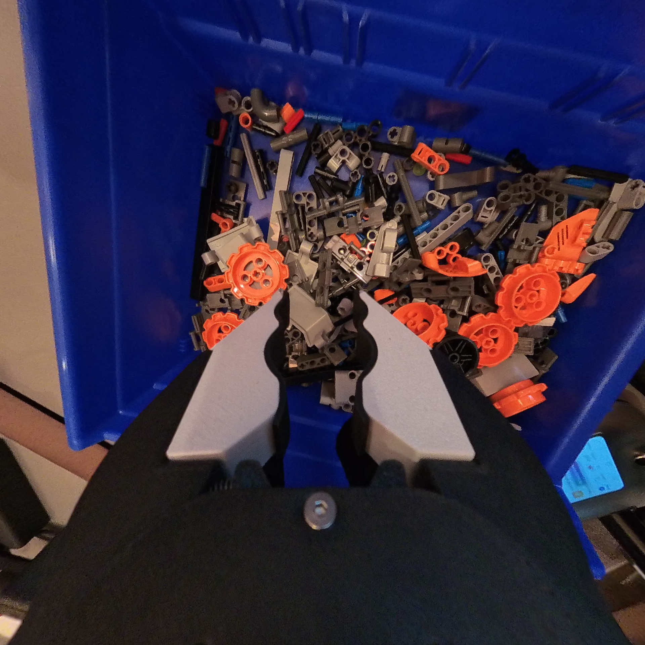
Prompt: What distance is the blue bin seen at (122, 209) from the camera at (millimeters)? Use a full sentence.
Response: The distance between the lens and the blue bin seen at (122, 209) is 127 mm.

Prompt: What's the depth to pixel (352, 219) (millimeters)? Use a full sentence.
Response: Pixel (352, 219) sits 173 mm from the camera.

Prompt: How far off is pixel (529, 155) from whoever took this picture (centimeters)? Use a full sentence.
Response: The camera is separated from pixel (529, 155) by 15.7 cm.

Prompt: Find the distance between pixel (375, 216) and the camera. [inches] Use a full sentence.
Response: Pixel (375, 216) appears at a camera distance of 6.7 in.

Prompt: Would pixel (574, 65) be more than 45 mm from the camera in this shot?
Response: yes

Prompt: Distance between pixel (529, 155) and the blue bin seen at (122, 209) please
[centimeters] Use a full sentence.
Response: A straight line from pixel (529, 155) to the blue bin seen at (122, 209) would be 22.0 cm long.

